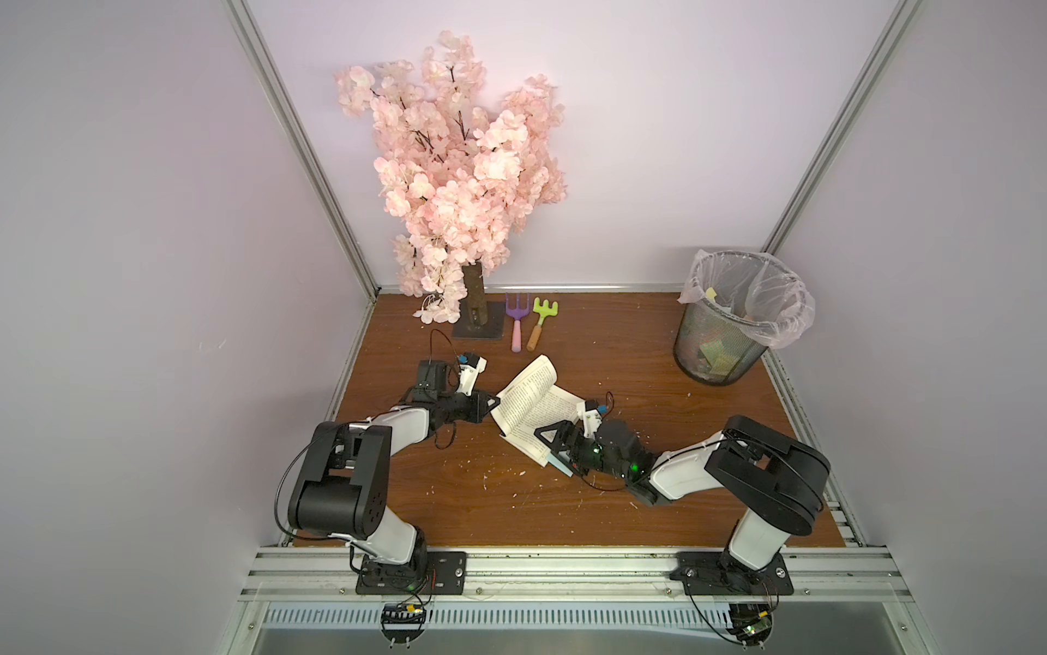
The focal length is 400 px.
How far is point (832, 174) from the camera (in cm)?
91.8
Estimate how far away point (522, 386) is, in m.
0.934
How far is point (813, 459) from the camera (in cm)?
48.6
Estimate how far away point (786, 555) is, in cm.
77.6
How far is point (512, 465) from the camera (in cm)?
89.0
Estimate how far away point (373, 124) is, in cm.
70.9
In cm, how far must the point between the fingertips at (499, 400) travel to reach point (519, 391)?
5.3
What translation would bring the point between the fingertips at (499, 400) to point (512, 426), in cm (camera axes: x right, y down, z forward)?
3.2, 5.4, -2.3
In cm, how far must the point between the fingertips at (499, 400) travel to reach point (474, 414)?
10.6
